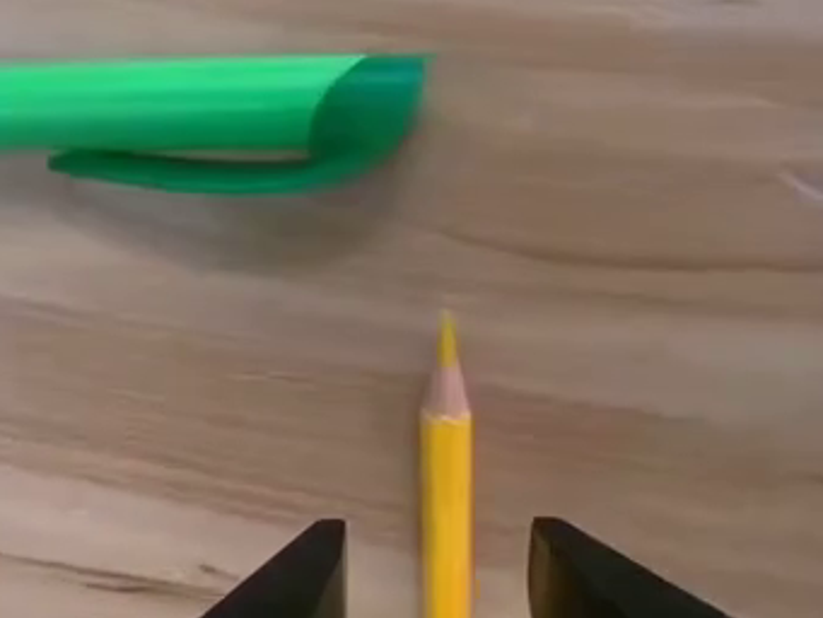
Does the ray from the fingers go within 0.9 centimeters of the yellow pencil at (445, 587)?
no
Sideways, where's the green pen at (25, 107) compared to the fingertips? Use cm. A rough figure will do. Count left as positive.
6
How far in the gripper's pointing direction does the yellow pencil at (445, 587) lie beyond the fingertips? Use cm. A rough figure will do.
2
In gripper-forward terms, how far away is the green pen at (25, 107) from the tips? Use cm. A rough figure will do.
2
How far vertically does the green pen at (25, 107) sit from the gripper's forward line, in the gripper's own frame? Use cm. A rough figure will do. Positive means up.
6
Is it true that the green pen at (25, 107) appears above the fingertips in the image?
yes
